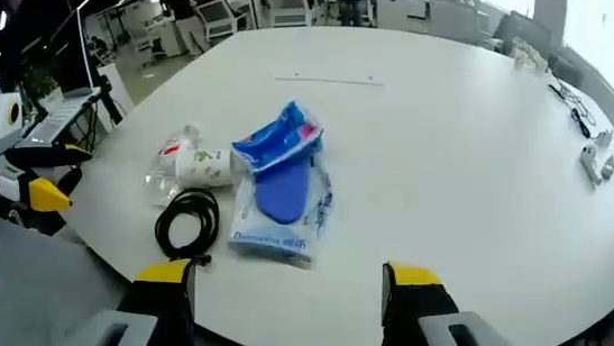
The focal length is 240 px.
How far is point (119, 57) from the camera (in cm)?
395.7
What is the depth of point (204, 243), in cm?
28.3
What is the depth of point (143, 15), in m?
4.039
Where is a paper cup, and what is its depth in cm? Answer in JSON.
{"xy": [199, 167], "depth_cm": 32.7}
